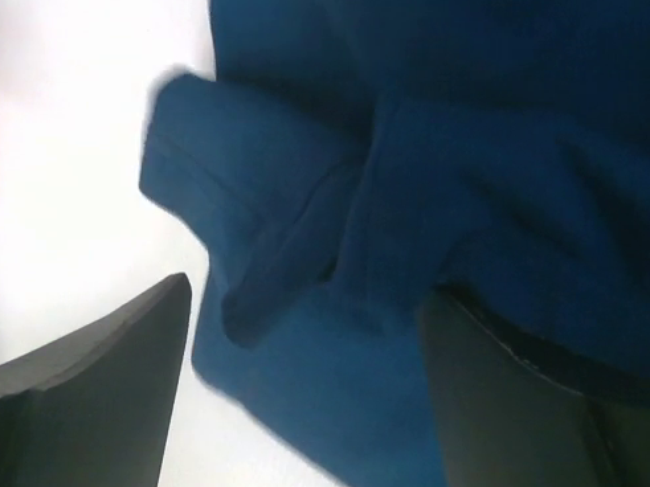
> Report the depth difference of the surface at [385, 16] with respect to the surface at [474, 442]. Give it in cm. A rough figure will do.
Depth-wise, the surface at [385, 16] exceeds the surface at [474, 442] by 3 cm.
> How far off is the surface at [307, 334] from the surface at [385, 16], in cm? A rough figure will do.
The vector from the surface at [385, 16] to the surface at [307, 334] has a length of 12 cm.
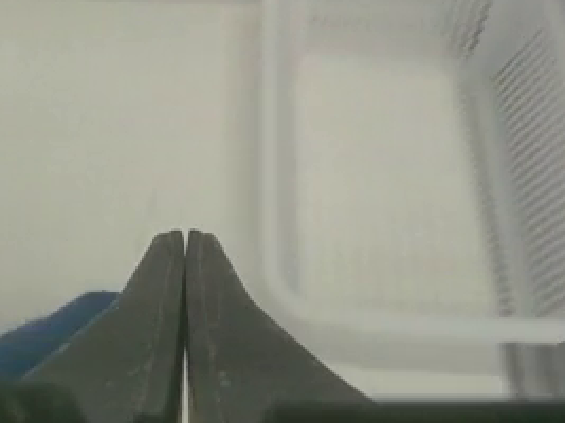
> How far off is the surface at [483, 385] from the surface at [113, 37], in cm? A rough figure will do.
The vector from the surface at [113, 37] to the surface at [483, 385] has a length of 47 cm.
